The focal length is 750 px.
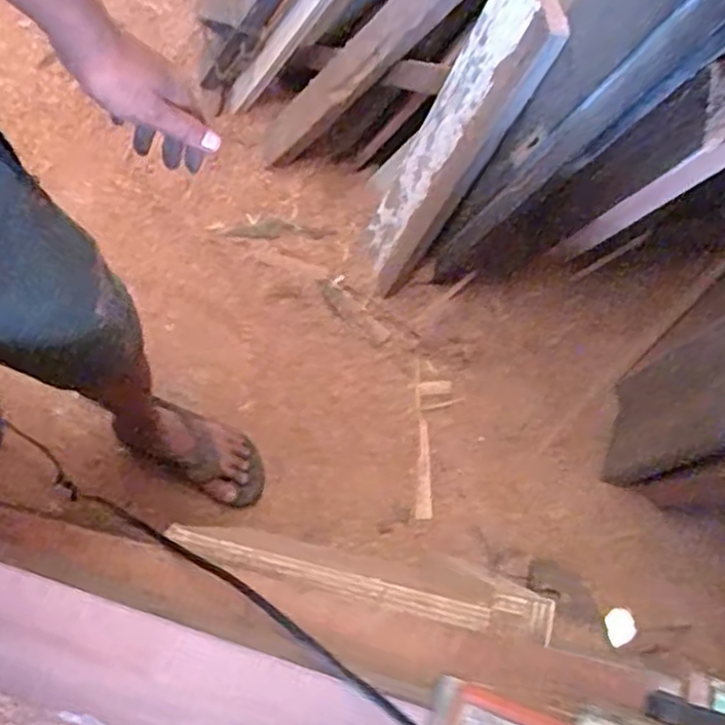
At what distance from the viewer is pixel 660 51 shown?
2.361ft

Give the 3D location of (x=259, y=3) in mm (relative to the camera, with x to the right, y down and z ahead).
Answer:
(-182, -632, 1317)

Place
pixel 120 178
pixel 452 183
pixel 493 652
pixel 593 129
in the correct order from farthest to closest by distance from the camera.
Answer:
pixel 120 178 > pixel 452 183 > pixel 593 129 > pixel 493 652

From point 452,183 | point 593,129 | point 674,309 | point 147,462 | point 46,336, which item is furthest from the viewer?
point 147,462

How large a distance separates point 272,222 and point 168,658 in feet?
3.40

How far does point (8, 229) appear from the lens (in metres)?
0.58

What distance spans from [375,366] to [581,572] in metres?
0.48

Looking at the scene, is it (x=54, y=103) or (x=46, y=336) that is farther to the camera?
(x=54, y=103)

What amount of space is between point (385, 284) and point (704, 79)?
60.4 cm

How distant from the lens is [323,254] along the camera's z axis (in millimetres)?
1337

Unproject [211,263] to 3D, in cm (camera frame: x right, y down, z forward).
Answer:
(-28.3, -18.5, 140.0)

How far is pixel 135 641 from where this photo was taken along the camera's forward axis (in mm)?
442

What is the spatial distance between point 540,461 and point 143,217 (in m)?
0.88

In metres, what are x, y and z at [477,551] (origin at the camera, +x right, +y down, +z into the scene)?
(0.184, 0.305, 1.205)

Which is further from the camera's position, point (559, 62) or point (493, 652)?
point (559, 62)

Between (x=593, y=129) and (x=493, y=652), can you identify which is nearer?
(x=493, y=652)

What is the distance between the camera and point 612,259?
126.3 cm

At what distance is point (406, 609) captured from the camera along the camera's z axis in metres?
0.56

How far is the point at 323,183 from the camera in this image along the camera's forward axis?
4.514 feet

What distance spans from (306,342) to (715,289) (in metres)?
0.68

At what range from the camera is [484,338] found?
1.28m

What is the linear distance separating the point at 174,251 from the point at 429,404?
565 mm

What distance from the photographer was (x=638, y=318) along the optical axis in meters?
1.21
